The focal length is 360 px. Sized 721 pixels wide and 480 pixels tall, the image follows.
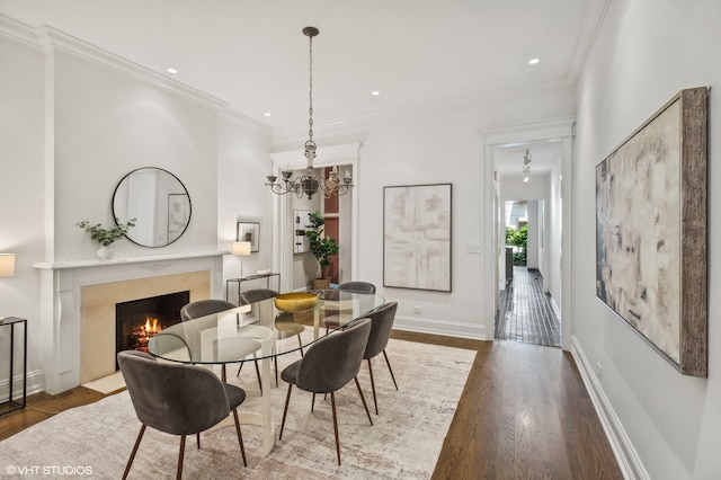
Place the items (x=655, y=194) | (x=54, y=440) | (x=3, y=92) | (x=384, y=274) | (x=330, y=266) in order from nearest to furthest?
1. (x=655, y=194)
2. (x=54, y=440)
3. (x=3, y=92)
4. (x=384, y=274)
5. (x=330, y=266)

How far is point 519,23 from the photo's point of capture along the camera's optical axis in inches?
117

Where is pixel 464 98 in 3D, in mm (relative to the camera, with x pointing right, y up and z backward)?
(1305, 1771, -4535)

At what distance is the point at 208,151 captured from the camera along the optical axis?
15.1 ft

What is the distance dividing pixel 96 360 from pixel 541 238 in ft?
35.3

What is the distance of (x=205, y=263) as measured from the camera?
176 inches

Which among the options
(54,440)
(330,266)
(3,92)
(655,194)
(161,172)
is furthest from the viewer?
(330,266)

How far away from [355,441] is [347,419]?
27cm

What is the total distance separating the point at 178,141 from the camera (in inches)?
165

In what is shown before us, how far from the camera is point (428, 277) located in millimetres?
4797

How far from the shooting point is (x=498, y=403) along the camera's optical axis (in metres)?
2.85

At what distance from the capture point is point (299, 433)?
2406mm

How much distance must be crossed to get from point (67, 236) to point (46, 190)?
1.36 feet

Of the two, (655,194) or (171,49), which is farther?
(171,49)

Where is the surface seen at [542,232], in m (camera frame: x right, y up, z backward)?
(5.25, 0.21, -10.45)

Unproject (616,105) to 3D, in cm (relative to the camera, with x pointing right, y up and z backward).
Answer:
(163, 85, -230)

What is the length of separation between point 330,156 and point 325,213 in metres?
3.12

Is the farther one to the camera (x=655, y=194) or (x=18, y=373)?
(x=18, y=373)

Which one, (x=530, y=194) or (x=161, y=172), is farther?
(x=530, y=194)

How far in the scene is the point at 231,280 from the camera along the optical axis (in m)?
5.11

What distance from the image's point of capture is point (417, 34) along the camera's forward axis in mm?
3133

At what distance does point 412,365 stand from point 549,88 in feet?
11.3

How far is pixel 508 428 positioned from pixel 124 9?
419 cm
